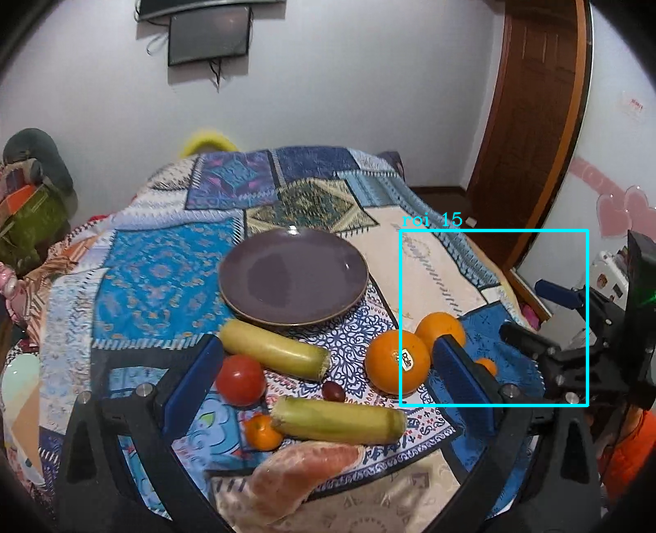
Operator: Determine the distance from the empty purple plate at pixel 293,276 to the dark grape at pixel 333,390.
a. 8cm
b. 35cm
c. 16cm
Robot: c
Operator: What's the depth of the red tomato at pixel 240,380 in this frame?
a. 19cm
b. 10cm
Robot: a
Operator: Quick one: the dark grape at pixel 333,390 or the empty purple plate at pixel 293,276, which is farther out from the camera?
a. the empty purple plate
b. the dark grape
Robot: a
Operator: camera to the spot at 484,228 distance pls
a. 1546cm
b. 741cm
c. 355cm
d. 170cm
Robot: d
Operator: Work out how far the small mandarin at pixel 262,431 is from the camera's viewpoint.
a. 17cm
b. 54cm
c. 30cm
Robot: a
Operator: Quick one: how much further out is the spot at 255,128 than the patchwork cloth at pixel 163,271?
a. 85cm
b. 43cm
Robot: a
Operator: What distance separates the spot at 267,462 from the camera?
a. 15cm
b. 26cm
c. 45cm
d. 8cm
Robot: a
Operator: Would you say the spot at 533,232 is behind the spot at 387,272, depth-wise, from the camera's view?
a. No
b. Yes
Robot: b
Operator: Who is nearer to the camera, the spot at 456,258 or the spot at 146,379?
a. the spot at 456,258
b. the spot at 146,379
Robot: b
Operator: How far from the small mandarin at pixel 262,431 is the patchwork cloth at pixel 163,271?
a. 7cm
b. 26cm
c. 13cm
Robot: b
